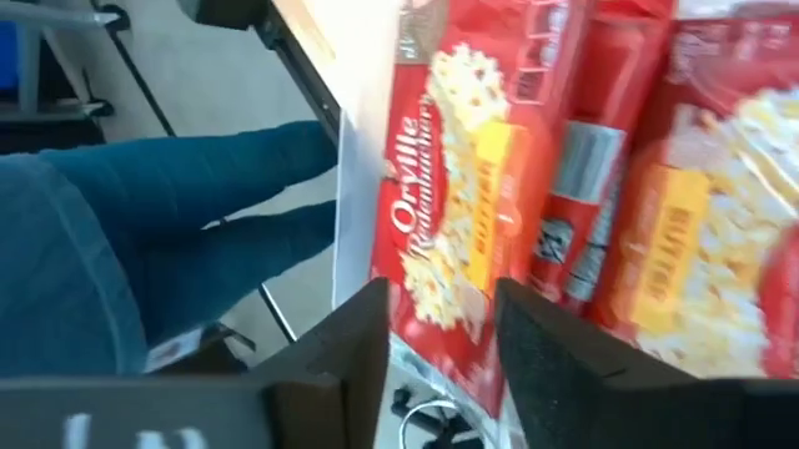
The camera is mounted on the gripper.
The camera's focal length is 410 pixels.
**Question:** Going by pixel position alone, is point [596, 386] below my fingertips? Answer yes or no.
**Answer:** yes

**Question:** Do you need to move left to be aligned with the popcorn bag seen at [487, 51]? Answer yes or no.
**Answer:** no

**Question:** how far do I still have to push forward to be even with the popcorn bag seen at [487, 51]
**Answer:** approximately 6.9 centimetres

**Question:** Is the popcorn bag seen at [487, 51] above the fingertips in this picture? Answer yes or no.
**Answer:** yes

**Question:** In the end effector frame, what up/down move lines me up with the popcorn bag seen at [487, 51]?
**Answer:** 6.4 centimetres up

